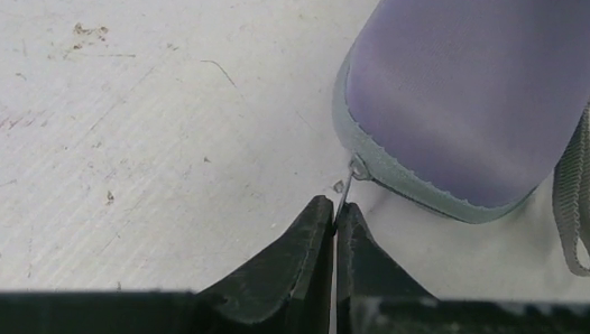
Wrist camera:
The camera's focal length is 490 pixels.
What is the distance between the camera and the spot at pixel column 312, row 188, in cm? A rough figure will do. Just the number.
18

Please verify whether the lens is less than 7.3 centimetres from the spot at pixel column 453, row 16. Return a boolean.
false

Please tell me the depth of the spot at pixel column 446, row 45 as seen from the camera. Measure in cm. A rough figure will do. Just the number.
13

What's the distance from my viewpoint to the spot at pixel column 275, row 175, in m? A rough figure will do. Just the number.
0.18

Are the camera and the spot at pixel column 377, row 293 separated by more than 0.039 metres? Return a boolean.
true

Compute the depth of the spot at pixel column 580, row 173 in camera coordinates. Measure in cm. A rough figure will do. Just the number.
16

